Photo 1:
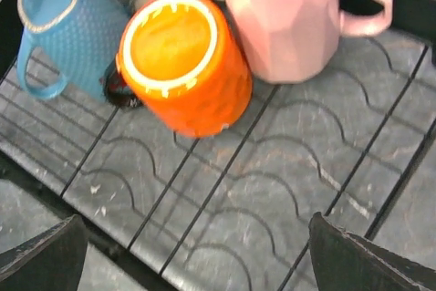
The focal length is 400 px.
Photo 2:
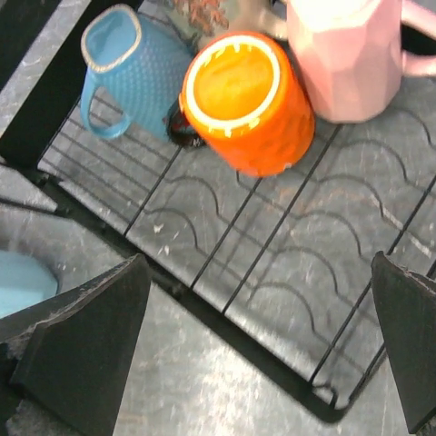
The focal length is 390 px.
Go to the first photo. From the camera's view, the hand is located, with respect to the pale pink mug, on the left.
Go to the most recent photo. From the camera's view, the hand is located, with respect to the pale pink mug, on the left.
